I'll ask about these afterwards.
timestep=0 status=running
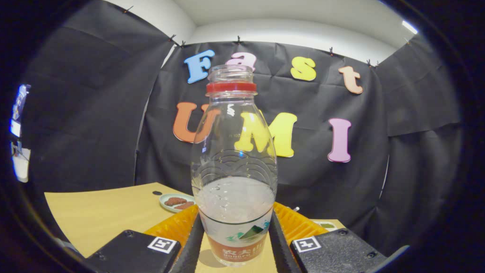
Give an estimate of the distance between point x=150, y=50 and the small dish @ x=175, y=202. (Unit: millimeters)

approx. 1461 mm

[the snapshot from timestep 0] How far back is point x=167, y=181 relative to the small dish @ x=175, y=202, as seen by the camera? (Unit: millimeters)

approx. 335 mm

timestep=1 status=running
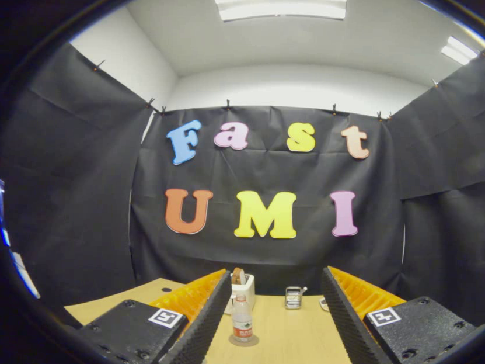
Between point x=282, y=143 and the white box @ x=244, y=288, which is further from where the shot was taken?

point x=282, y=143

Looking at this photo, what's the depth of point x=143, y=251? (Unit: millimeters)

approx. 1133 mm

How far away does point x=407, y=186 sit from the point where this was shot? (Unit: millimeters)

approx. 849 mm

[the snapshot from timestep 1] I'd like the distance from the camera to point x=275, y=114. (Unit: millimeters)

approx. 1318 mm

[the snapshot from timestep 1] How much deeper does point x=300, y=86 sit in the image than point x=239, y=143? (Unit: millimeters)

approx. 435 mm

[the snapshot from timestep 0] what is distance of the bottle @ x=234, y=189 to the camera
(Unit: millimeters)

approx. 88 mm

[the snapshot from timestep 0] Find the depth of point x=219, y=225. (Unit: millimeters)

approx. 92 mm

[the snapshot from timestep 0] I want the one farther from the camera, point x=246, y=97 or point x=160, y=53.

point x=160, y=53

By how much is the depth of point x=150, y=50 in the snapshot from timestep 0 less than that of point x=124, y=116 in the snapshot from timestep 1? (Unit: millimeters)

213 mm

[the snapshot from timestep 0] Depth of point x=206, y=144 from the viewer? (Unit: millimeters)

approx. 92 mm

